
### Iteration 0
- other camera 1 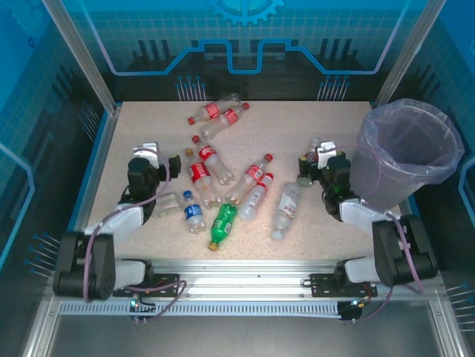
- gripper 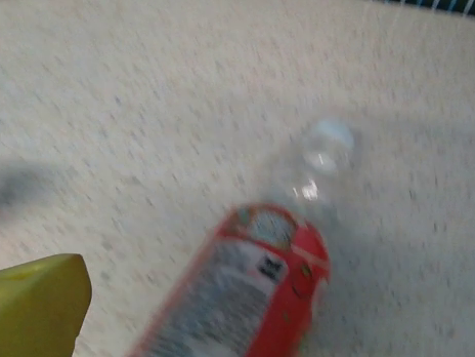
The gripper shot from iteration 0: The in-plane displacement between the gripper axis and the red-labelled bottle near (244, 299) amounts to 2 cm left and 6 cm down.

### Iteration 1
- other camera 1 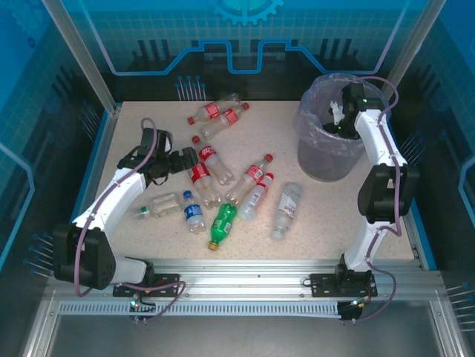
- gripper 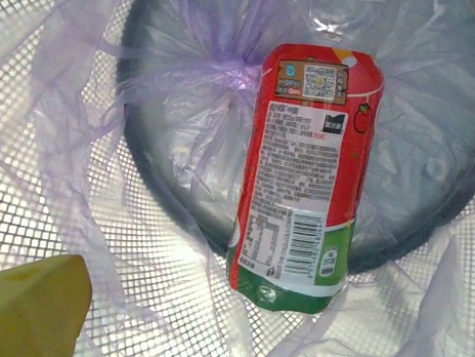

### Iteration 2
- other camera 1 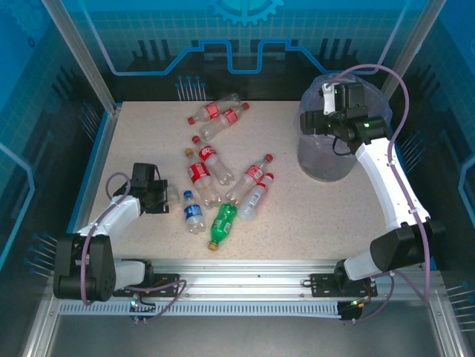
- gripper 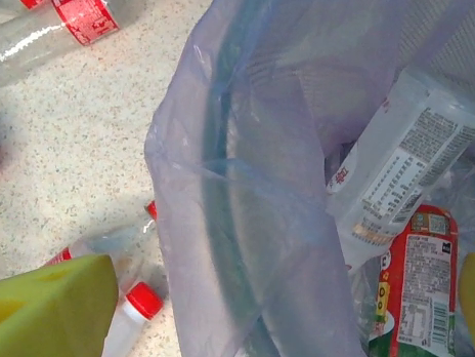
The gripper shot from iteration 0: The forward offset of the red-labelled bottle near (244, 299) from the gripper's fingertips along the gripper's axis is 4 cm.
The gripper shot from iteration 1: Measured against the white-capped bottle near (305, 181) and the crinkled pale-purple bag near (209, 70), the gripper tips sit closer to the white-capped bottle.
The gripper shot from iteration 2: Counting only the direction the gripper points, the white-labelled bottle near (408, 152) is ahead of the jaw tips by 16 cm.
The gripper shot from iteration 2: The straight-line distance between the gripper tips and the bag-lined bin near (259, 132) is 5 cm.
